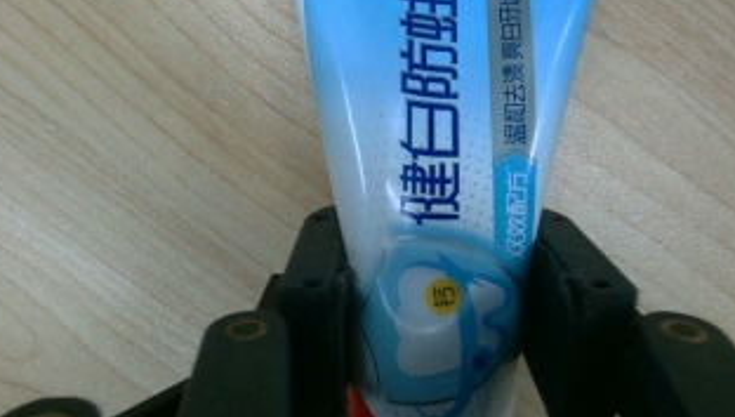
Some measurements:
the toothpaste tube at (444, 151) vs pixel (43, 392) farther	Pixel (43, 392).
pixel (538, 130) vs pixel (187, 319) farther	Pixel (187, 319).
pixel (137, 144) z-depth	11 cm.
distance from pixel (43, 392) to pixel (187, 319)	4 cm.
viewer distance to pixel (154, 151)	11 cm.
camera range to pixel (651, 194)	11 cm.
